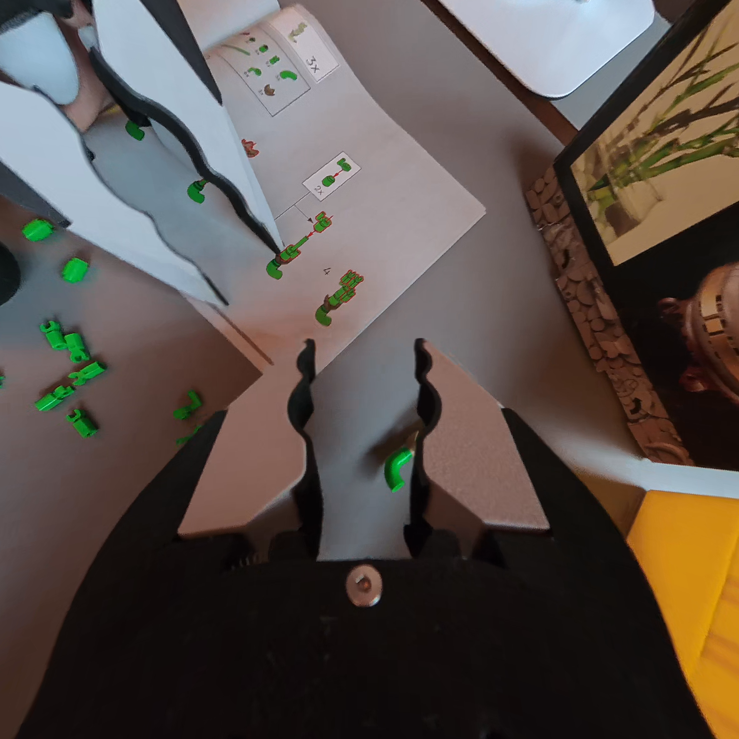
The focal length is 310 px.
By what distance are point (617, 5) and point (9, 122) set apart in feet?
1.347

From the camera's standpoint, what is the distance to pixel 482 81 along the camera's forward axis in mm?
223

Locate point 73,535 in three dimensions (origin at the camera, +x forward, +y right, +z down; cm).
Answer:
(14.3, -13.6, 7.6)

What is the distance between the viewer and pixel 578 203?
0.178 meters

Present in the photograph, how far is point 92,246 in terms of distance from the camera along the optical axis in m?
0.165

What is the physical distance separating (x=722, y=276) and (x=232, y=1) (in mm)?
314

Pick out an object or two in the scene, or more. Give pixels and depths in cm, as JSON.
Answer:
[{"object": "white tray", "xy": [547, 44], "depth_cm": 23.4}, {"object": "booklet", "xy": [400, 192], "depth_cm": 19.9}, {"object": "box", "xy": [659, 280], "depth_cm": 15.2}]

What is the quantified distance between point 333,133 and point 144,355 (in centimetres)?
17.5

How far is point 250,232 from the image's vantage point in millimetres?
179

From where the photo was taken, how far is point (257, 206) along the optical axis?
15.3cm

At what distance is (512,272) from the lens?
20.1 centimetres

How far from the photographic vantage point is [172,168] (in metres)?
0.177

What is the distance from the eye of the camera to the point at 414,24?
223 mm

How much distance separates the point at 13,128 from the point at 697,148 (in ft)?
0.822

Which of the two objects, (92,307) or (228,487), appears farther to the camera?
(92,307)

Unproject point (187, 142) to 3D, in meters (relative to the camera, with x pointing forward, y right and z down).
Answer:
(0.134, -0.078, -0.098)

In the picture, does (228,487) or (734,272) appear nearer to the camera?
(228,487)

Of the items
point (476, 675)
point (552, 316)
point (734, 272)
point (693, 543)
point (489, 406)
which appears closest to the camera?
point (476, 675)
